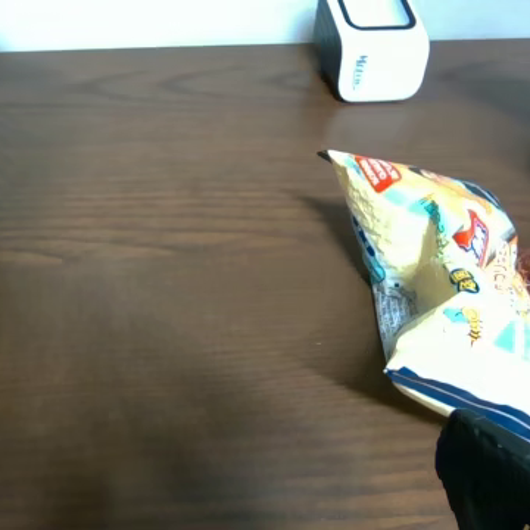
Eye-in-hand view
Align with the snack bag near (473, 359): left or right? right
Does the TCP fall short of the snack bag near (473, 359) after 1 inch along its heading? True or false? true
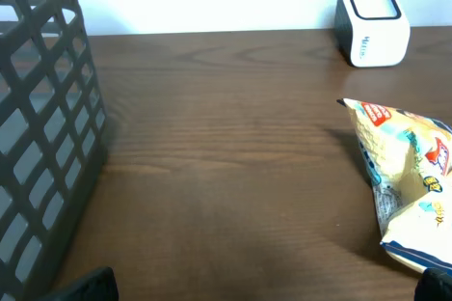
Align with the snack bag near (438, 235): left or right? right
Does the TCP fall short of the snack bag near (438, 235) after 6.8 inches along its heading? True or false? false
